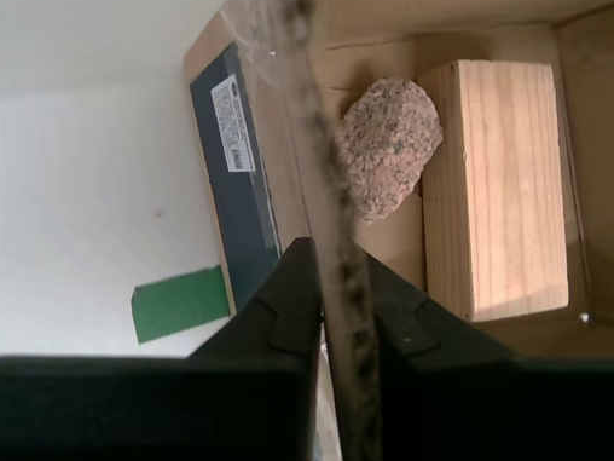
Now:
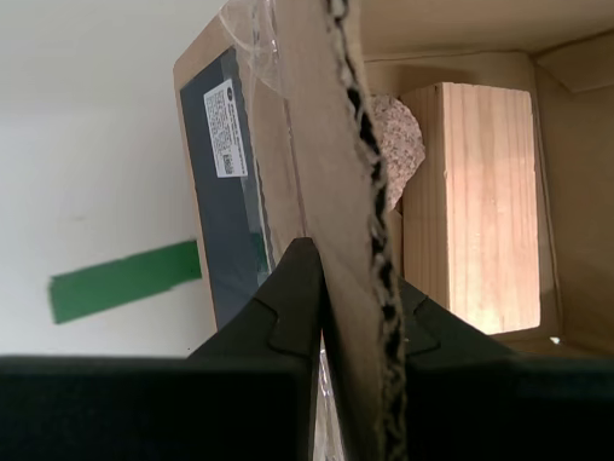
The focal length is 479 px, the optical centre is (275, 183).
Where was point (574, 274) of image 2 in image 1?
[604, 249]
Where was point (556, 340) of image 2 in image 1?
[586, 317]
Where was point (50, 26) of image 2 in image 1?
[55, 27]
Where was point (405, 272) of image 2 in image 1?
[427, 256]
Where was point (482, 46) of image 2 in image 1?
[500, 19]
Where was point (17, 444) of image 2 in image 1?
on the gripper
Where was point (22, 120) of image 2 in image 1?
[34, 124]
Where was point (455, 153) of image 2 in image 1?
[473, 133]
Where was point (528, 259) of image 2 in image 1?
[554, 238]
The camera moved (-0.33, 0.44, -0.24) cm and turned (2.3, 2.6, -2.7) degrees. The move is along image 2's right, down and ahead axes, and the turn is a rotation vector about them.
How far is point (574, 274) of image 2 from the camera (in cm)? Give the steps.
Match in image 1: (604, 249)
Lens distortion: small
Corrected for the turn = (604, 249) rotated by (-2.3, -2.6, 2.7) degrees = (571, 281)
Disparity in y = 281 - 274 = 7 px, too small to triangulate
Depth by eye ≈ 29.6 cm
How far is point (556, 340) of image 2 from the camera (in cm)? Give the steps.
Match in image 1: (586, 317)
Lens distortion: small
Corrected for the turn = (586, 317) rotated by (-2.3, -2.6, 2.7) degrees = (553, 348)
Disparity in y = 348 - 340 = 8 px, too small to triangulate
Depth by eye ≈ 30.9 cm
